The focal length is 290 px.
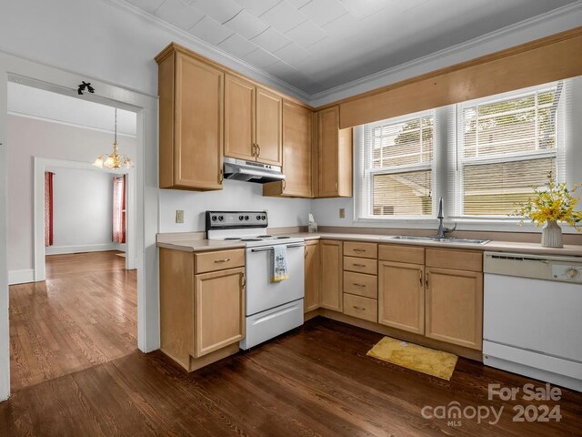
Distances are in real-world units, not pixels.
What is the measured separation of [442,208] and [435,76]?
4.22 ft

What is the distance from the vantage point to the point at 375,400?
1.86 m

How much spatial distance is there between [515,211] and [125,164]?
6.06 meters

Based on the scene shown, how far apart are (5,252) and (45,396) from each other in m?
0.95

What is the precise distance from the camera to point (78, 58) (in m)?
2.14

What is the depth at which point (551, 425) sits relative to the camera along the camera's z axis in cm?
163

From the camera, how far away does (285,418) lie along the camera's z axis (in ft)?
5.55

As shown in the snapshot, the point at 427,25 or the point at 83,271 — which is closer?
the point at 427,25

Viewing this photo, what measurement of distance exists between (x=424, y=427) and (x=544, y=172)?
2.33 m

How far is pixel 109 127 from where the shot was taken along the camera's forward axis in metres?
5.57

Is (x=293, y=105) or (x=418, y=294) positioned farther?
(x=293, y=105)

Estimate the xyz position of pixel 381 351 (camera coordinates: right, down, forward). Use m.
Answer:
(0.78, 1.14, 2.51)

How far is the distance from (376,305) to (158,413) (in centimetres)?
200

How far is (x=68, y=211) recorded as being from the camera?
853cm

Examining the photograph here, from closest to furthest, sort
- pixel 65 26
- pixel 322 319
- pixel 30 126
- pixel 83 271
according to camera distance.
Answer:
pixel 65 26, pixel 322 319, pixel 30 126, pixel 83 271

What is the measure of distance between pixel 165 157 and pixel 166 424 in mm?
1892

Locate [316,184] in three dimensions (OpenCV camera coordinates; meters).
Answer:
(0.33, -0.44, 3.76)

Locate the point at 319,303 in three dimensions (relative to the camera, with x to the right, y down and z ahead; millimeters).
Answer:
(325, 965, 3322)

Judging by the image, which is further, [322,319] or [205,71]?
[322,319]

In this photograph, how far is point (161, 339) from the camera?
256 cm

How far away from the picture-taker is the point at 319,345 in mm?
2646

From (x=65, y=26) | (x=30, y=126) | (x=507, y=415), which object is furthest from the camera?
(x=30, y=126)

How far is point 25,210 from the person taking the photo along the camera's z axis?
4.78 m
